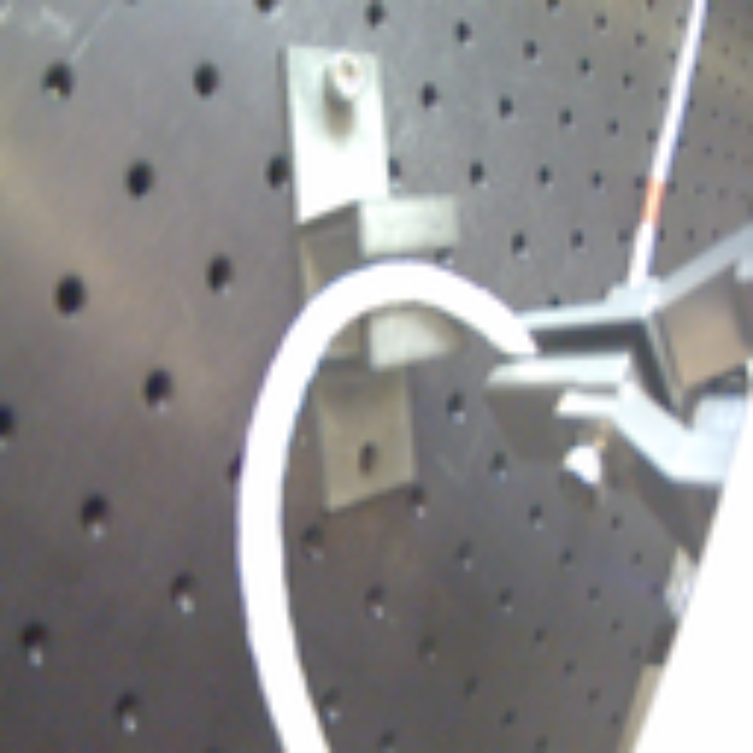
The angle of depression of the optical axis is 53 deg.
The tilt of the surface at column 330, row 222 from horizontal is 86 deg.
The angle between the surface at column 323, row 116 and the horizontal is 1 deg.
